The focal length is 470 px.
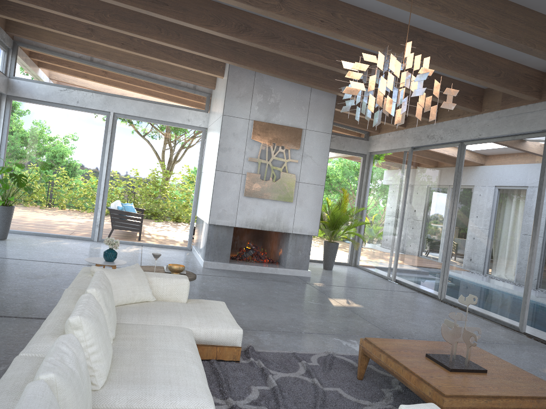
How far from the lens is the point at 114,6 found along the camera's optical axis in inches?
279

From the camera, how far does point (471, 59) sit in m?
6.03

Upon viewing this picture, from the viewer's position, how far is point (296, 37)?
21.7 ft

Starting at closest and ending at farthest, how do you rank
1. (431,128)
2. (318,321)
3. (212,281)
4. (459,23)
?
(459,23) → (318,321) → (212,281) → (431,128)

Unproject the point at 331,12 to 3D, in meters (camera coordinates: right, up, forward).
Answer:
(0.68, 2.24, 5.51)

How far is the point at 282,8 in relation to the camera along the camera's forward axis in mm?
5362

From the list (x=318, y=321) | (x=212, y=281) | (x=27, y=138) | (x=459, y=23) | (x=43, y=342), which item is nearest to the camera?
(x=43, y=342)

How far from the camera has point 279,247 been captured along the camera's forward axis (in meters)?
9.32

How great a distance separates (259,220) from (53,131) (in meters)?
4.64

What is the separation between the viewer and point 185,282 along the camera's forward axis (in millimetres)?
4413

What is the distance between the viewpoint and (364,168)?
11.2 metres

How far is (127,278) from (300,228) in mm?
4954

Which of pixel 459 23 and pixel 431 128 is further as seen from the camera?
pixel 431 128

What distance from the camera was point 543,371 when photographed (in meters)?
4.72

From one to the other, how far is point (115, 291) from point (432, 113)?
9.15 ft

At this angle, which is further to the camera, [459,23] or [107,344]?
[459,23]

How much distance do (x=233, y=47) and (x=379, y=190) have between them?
15.7 feet

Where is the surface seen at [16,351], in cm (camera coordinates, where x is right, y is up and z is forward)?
(-189, -108, 347)

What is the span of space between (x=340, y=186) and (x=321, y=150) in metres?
2.61

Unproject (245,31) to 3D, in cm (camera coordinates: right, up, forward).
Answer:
(-37, 236, 644)

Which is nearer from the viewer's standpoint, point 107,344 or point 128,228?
point 107,344

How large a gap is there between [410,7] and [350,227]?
596 centimetres

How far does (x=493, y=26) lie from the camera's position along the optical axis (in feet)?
15.5
